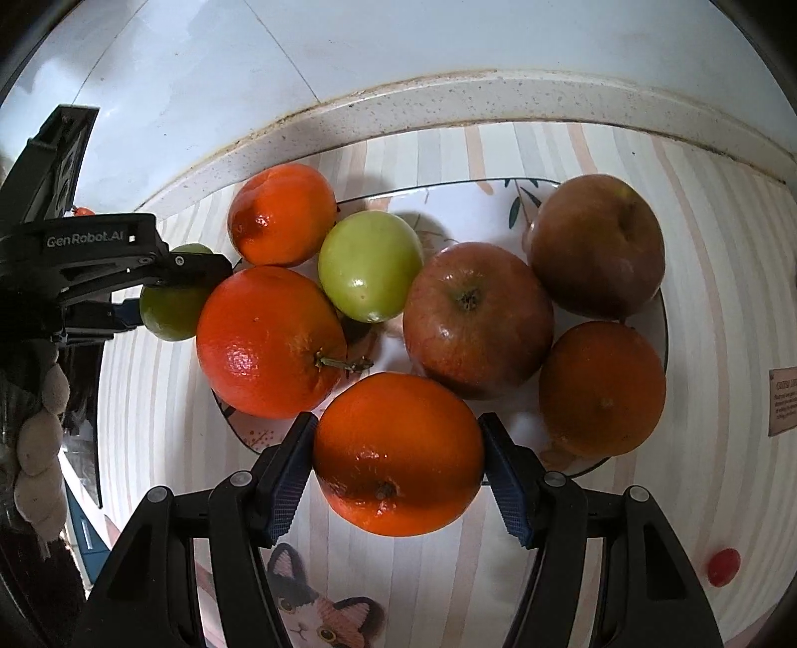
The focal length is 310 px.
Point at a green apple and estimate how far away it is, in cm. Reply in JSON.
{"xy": [372, 255], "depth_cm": 12.6}
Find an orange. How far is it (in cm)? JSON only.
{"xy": [397, 451], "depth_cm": 8.7}
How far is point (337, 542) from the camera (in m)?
0.162
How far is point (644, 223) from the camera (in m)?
0.087
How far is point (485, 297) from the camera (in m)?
0.099
